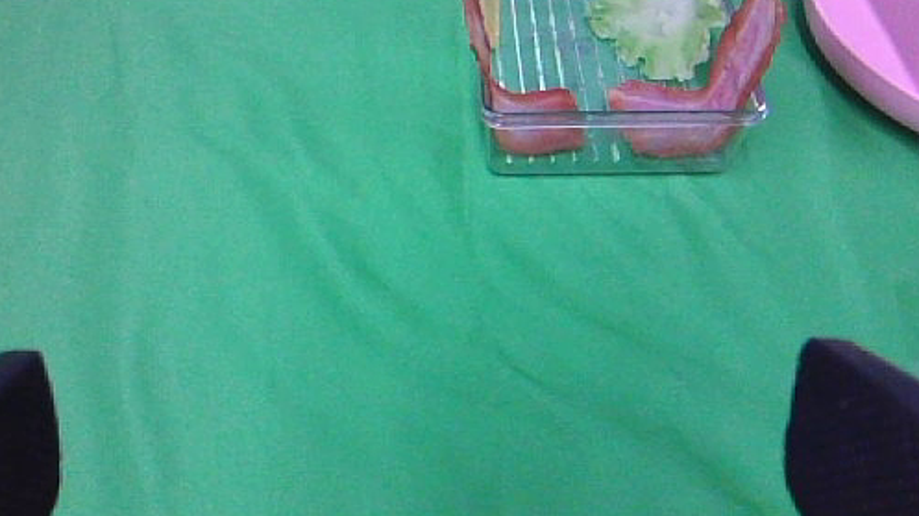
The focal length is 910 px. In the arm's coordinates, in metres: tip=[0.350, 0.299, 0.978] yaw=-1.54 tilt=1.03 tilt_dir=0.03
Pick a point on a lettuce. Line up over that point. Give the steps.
Lettuce: at (661, 4)
Spot straight below the gripper: below the picture
Offset right in the picture ≈ 0.144 m
Offset up in the picture ≈ 0.347 m
Picture right, in the arm's axes = (cos(yaw), sin(yaw)) = (cos(-1.54), sin(-1.54)) = (0.031, -1.000)
Picture up, in the arm's axes = (-sin(yaw), cos(yaw)) = (1.000, 0.031)
Move = offset right * picture right + offset up * picture up = 0.144 * (0.031, -1.000) + 0.347 * (1.000, 0.031) = (0.351, -0.133) m
Target = tip + move = (0.350, 0.299) + (0.351, -0.133) = (0.701, 0.166) m
Length of the move = sqrt(0.351^2 + (-0.133)^2) = 0.375 m
Lined up before the move (within 0.02 m)? 0.375 >= 0.02, so no
